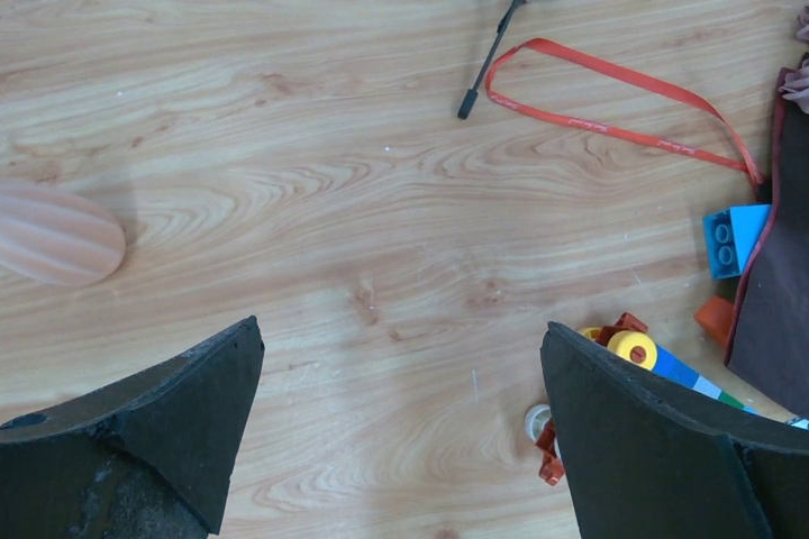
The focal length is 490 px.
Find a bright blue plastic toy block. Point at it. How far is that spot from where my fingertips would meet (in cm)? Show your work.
Where the fingertips would meet: pixel (401, 331), depth ≈ 14.9 cm
Bright blue plastic toy block: pixel (733, 227), depth ≈ 33.1 cm
Ahead = object depth − fingertip depth = 33.1 − 14.9 = 18.2 cm
Right of the fingertips ≈ 22.6 cm
Down from the fingertips ≈ -5.0 cm
Total distance = √(ahead² + right² + down²) = √(18.2² + 22.6² + (-5.0)²) = 29.4 cm
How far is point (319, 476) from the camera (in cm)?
33.3
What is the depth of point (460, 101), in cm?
37.1
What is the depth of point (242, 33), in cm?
37.4
